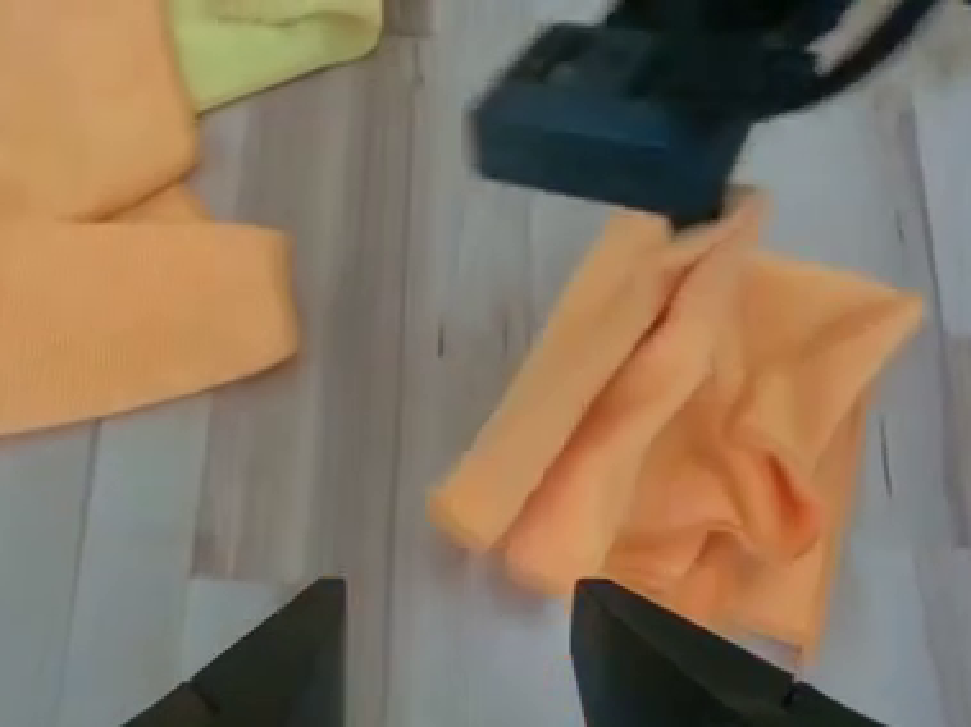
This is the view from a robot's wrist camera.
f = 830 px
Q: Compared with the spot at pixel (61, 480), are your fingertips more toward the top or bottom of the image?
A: Bottom.
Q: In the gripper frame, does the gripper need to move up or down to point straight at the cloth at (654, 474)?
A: Down.
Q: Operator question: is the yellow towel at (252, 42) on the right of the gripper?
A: No.
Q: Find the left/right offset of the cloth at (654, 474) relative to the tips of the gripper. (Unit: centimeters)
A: Right by 9.0cm.
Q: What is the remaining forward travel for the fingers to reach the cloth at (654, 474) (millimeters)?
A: ~193mm.
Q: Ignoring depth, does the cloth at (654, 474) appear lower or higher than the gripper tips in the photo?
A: Higher.
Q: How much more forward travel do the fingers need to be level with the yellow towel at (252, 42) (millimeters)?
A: ~338mm.
